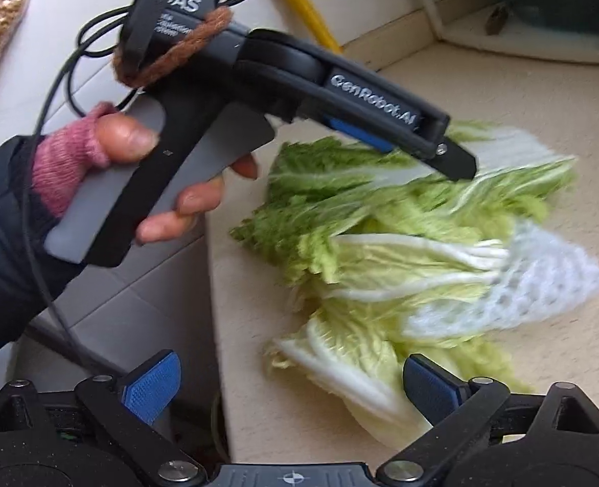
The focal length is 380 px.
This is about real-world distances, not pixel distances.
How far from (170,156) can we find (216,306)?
146 millimetres

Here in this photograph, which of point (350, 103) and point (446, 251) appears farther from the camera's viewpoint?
point (446, 251)

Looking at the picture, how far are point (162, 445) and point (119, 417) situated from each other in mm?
13

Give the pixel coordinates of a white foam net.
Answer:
[513,282]

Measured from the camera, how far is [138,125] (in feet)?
0.464

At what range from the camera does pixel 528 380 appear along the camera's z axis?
0.140 metres

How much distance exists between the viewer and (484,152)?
0.234 m

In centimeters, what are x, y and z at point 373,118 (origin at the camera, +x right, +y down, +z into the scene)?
(2.5, -4.2, 12.1)

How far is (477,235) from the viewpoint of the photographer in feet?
0.556

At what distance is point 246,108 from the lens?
0.147 metres

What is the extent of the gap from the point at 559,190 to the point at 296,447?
209 mm

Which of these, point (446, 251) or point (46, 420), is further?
point (446, 251)

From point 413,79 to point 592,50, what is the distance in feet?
0.603

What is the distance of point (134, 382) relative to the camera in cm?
8.9

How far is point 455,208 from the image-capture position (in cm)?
18.0

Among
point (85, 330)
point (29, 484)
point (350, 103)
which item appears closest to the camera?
point (29, 484)

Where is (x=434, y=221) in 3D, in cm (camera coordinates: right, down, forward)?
(6.5, -1.1, 17.7)

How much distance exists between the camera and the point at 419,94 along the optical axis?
0.324m
